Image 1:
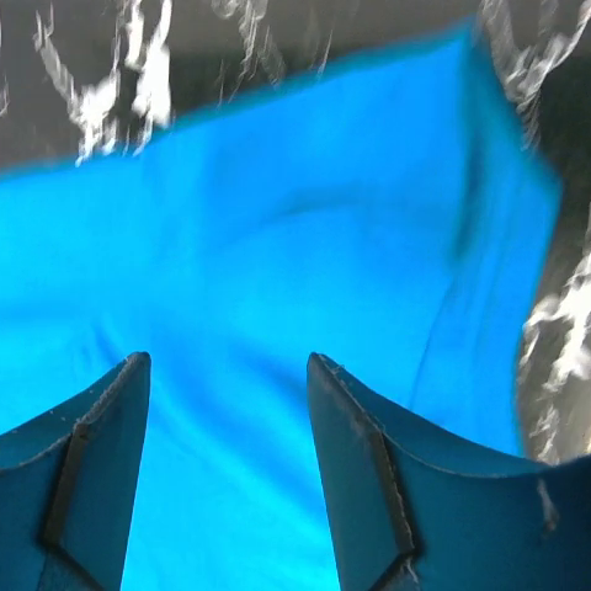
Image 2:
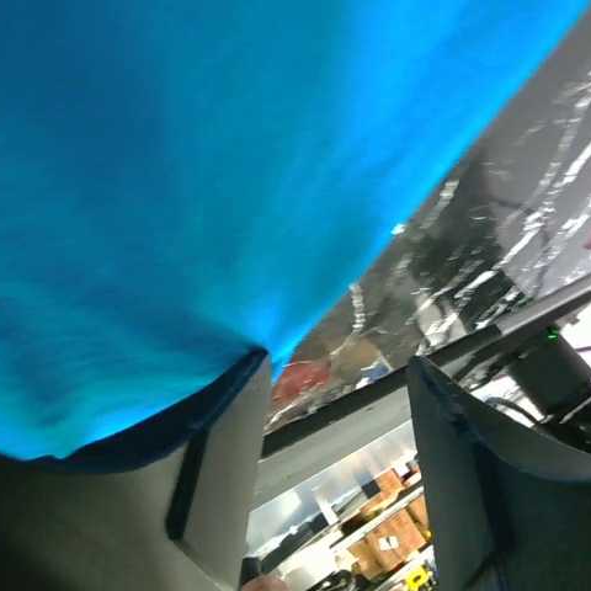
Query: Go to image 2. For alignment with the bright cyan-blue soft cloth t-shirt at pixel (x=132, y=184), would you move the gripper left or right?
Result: left
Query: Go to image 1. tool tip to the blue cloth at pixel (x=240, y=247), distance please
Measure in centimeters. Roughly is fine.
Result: 8 cm
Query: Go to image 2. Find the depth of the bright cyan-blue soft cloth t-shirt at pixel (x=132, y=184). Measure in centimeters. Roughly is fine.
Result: 7 cm
